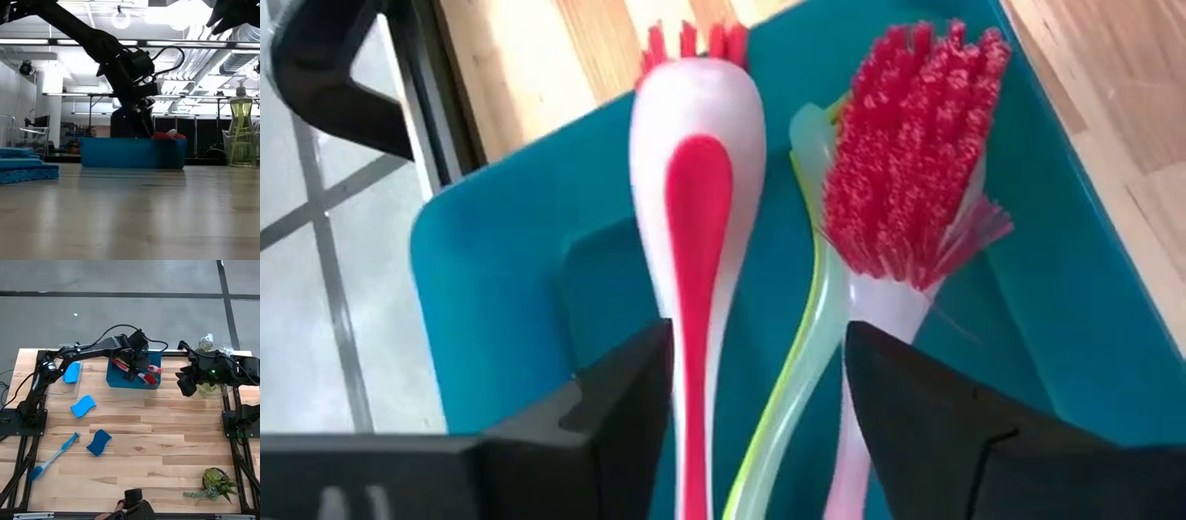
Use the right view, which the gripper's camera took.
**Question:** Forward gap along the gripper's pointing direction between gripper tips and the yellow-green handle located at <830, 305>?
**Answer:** 5.1 cm

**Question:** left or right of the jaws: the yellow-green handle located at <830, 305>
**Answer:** right

